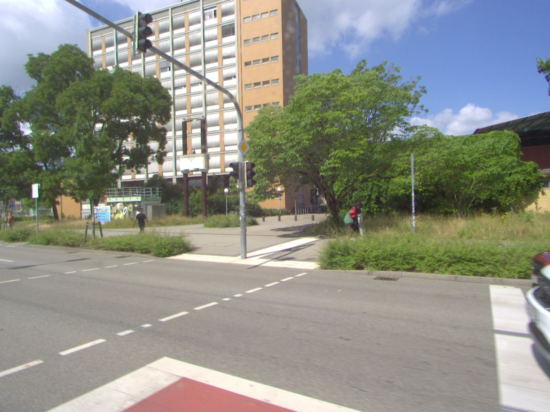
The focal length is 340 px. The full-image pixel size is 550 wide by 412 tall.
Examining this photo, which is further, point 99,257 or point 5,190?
point 5,190

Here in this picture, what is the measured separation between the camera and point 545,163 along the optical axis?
140ft

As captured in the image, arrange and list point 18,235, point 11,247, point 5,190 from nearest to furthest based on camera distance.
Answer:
point 11,247 → point 18,235 → point 5,190

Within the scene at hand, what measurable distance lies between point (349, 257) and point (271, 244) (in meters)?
6.08

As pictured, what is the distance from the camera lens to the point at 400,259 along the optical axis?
840 cm

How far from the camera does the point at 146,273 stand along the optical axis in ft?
29.9

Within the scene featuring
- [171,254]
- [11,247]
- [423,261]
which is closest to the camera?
[423,261]

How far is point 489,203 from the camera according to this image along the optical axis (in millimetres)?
23886

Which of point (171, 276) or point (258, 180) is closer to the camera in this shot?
point (171, 276)

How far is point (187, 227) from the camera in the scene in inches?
1062

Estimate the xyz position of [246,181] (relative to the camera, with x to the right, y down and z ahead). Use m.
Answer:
(-0.95, -0.79, 11.32)

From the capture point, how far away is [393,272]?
824cm

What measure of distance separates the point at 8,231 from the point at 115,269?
16.8 m

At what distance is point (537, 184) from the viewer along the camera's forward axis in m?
22.8

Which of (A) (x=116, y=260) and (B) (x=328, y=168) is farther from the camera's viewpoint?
(B) (x=328, y=168)

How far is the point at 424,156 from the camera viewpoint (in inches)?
589

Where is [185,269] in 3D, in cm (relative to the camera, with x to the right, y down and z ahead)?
(-257, 176, 969)

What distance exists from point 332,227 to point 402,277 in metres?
11.2

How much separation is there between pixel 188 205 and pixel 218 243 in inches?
909

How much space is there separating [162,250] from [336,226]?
10144mm

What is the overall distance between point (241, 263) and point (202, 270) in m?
1.43

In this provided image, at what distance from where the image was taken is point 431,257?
26.6 ft

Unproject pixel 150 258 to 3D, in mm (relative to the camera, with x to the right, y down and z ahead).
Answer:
(-4649, 1866, 12686)
